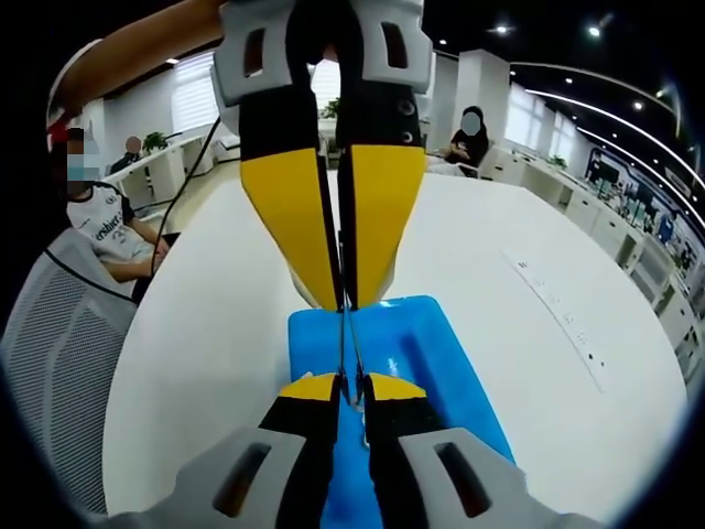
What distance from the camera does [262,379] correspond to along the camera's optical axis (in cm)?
17.5

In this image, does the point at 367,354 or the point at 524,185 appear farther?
the point at 524,185

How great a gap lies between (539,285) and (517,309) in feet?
0.30

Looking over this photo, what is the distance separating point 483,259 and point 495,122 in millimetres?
4450

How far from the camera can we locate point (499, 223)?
0.45 metres

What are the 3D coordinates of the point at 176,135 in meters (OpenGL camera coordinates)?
(-3.205, 2.414, -2.735)

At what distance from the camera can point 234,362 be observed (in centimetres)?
18.3

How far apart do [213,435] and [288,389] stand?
0.13 m

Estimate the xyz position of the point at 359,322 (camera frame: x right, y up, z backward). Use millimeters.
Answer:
(4, -44, -188)

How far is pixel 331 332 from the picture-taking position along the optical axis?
18.6 cm

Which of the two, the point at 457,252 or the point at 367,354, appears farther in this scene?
the point at 457,252

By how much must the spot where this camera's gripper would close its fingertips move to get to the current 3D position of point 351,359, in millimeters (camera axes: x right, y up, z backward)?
(-7, -18, -69)

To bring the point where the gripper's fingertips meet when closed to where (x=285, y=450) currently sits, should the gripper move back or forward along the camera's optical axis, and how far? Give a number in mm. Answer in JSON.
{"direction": "back", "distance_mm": 78}

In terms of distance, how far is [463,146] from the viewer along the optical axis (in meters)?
1.85

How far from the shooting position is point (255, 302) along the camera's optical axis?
242 millimetres

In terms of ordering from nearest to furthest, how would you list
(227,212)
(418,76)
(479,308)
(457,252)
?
1. (418,76)
2. (479,308)
3. (457,252)
4. (227,212)

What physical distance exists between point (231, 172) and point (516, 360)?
13.398 ft

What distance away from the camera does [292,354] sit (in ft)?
0.48

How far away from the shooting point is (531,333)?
21.8 centimetres

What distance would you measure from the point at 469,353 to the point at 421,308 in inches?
3.16

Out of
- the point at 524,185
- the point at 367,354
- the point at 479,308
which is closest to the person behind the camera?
the point at 367,354

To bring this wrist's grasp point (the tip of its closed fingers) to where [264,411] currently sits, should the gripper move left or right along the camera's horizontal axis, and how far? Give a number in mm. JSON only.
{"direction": "left", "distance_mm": 76}

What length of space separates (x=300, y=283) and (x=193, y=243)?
1.218 feet

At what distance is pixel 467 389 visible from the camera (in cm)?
13.3

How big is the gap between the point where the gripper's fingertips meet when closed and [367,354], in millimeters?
77

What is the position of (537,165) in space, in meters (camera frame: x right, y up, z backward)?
(2.241, 1.270, -2.000)

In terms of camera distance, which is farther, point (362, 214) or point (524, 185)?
point (524, 185)
